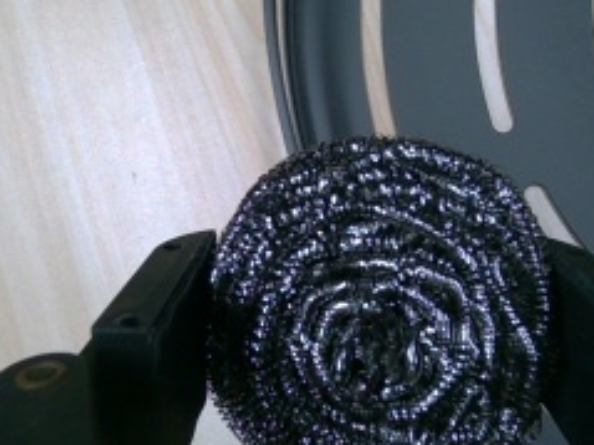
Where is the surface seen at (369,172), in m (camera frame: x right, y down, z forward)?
(0.009, -0.006, 0.070)

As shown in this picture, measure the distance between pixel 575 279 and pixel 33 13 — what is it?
0.223m

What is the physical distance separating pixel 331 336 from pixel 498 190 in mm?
29

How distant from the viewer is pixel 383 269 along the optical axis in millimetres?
67

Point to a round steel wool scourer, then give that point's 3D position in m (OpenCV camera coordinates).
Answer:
(381, 314), at (0.011, 0.011, 0.067)

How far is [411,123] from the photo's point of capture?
7.53 inches

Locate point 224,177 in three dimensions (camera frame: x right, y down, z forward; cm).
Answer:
(-2.7, -1.7, 20.2)

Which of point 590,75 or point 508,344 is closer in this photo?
point 508,344

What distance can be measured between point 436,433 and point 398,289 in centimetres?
2.0

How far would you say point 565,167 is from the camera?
0.601 feet

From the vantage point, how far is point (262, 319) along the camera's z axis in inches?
2.76

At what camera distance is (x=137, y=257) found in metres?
0.207

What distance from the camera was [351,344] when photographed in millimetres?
68

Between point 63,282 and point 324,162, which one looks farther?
point 63,282

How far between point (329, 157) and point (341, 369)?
0.091 feet

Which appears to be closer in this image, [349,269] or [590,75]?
[349,269]

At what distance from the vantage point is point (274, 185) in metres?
0.073

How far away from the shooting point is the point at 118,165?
0.209 metres
